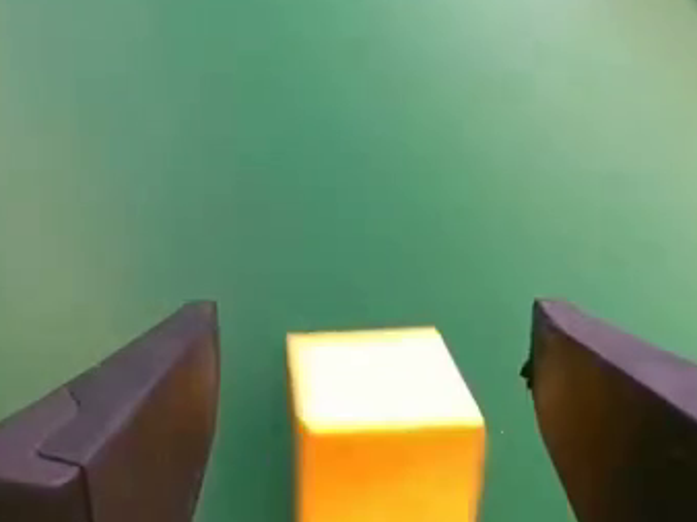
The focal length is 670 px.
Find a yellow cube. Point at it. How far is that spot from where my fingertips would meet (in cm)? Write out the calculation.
Where the fingertips would meet: at (379, 325), depth ≈ 10.9 cm
Yellow cube: at (380, 438), depth ≈ 10.4 cm
Ahead = object depth − fingertip depth = 10.4 − 10.9 = -0.5 cm
Right of the fingertips ≈ 0.0 cm
Down from the fingertips ≈ 1.7 cm
Distance = √(ahead² + right² + down²) = √((-0.5)² + 0.0² + 1.7²) = 1.8 cm
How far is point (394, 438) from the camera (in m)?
0.10
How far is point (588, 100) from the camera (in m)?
0.16
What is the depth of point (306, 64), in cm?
15.9
